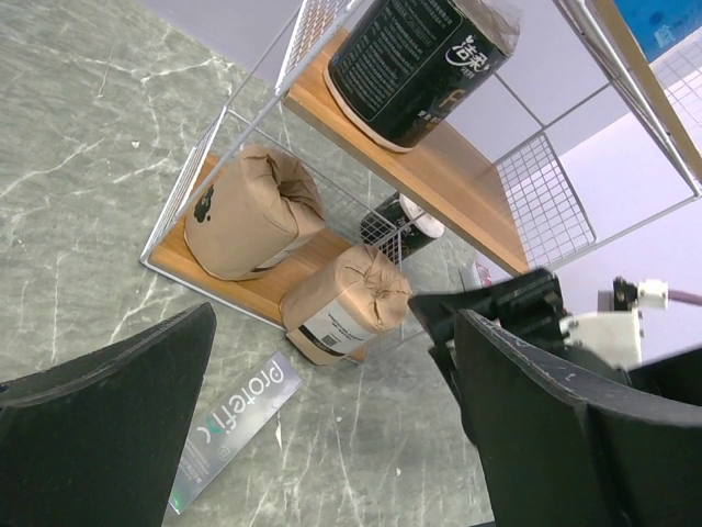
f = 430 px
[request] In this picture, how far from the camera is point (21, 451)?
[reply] about 64 millimetres
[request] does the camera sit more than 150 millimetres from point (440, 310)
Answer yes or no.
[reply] yes
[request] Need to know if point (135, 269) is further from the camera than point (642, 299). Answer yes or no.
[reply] yes
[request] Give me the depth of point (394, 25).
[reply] about 284 millimetres
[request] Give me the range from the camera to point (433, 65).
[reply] about 285 millimetres
